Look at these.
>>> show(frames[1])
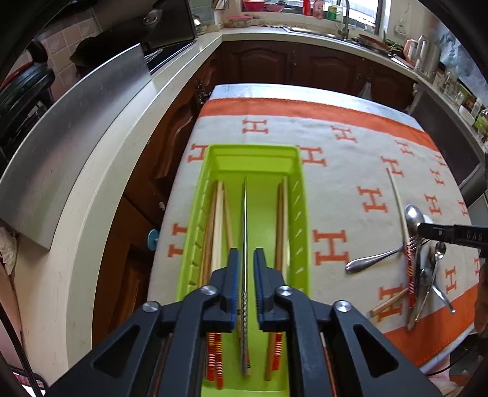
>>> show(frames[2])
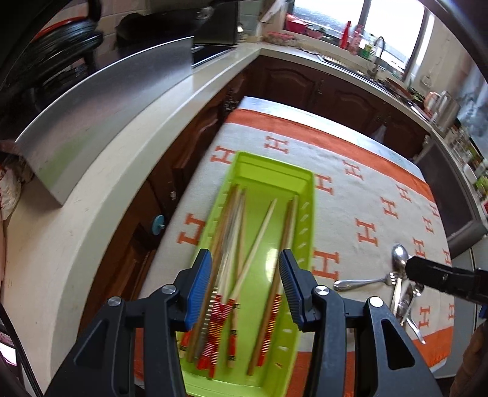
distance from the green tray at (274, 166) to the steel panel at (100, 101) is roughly 24.3 centimetres
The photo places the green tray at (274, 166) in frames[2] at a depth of 26.6 centimetres.
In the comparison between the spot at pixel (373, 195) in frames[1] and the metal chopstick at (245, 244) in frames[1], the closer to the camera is the metal chopstick at (245, 244) in frames[1].
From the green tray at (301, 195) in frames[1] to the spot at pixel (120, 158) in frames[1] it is 20.7 centimetres.
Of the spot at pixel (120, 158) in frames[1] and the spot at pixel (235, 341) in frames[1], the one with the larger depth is the spot at pixel (120, 158) in frames[1].
